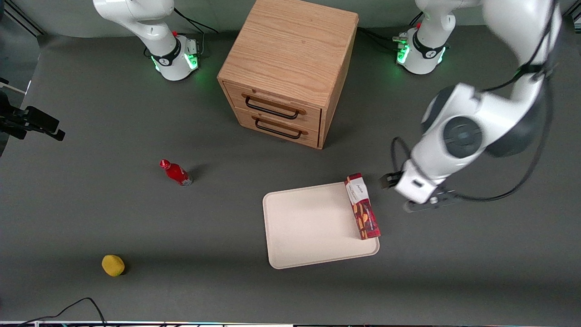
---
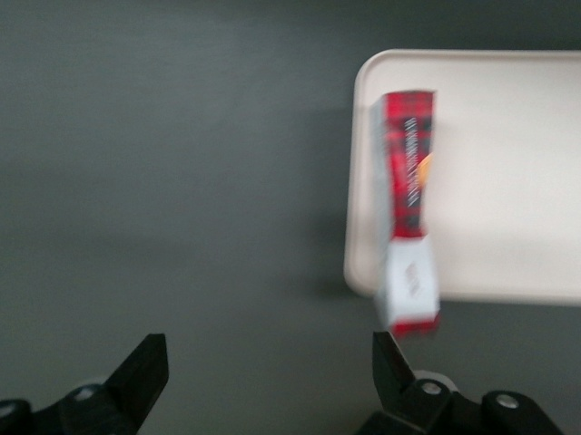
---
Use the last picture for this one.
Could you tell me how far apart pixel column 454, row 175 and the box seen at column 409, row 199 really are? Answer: 13 cm.
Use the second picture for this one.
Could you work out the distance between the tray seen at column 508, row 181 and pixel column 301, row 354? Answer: 32 cm.
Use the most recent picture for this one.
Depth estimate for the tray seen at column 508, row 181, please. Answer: 39 cm.
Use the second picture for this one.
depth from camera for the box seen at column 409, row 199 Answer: 30 cm.
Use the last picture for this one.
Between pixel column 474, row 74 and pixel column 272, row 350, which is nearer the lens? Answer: Pixel column 474, row 74.
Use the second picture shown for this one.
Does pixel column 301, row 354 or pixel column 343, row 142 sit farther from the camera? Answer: Pixel column 301, row 354.
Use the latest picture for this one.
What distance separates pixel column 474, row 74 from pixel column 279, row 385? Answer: 44 cm.
